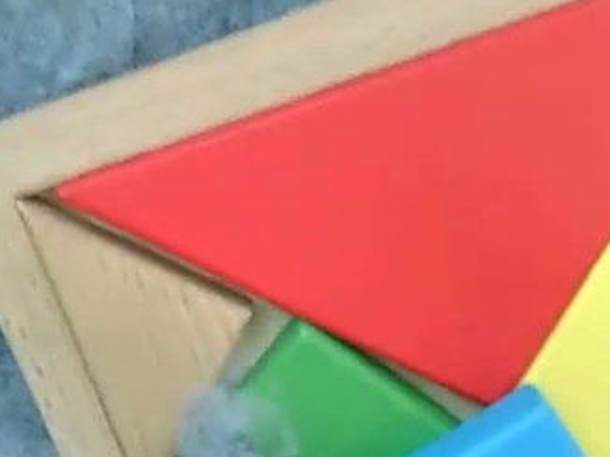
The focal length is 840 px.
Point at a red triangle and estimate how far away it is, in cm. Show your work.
Position in the image: (424, 207)
Endpoints: (424, 56), (531, 358)
Span in pixels = sqrt((531 - 424)**2 + (358 - 56)**2) = 320 px
Physical span ~ 4.2 cm
Depth = focal length * physical span / span in pixels = 840 * 4.2 / 320 = 11.0 cm
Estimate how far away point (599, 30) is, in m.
0.101
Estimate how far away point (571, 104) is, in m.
0.104
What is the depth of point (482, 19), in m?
0.102
